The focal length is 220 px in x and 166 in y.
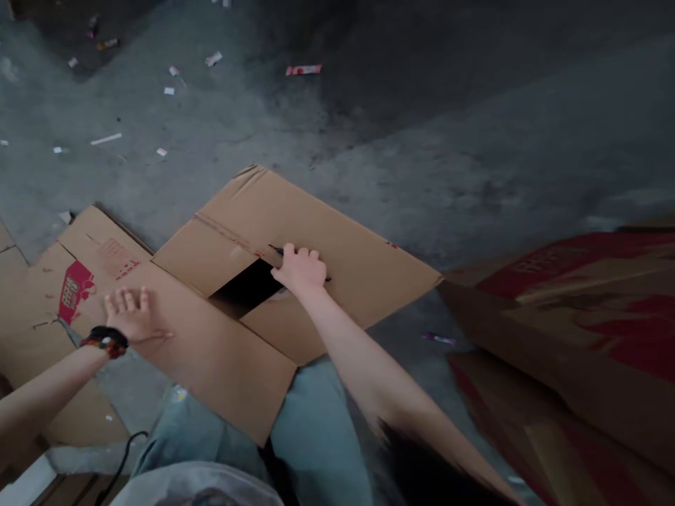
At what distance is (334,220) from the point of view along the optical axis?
1.521ft

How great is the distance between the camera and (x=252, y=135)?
32.79 inches

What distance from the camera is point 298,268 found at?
416 mm

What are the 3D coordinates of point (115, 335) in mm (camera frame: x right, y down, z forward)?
(-297, 166, 219)

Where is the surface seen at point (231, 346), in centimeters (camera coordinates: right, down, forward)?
(-20.6, 27.3, 43.7)

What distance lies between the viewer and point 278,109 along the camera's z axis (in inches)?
32.79

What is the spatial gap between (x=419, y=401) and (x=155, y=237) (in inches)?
40.97

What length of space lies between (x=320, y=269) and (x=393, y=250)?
0.139 m

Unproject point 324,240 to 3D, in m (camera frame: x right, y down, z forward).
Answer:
(-0.022, -0.031, 0.466)

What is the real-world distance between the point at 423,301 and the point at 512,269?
0.298 metres

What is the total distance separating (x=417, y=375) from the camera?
133.7 cm

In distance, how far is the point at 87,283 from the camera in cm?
74.3

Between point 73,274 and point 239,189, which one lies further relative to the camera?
point 73,274

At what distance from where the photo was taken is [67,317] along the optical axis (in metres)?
0.755

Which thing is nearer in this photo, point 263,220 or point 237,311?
point 263,220

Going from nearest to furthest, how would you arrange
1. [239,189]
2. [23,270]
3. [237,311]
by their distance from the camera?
1. [239,189]
2. [237,311]
3. [23,270]

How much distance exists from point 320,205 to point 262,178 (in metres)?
0.133

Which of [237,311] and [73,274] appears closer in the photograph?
[237,311]

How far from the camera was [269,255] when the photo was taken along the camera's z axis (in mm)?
459

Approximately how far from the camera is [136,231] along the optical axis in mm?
763

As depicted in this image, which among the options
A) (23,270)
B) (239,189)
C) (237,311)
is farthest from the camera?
(23,270)

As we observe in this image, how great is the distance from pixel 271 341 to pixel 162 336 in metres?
0.244

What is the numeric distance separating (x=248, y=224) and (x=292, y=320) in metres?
0.292
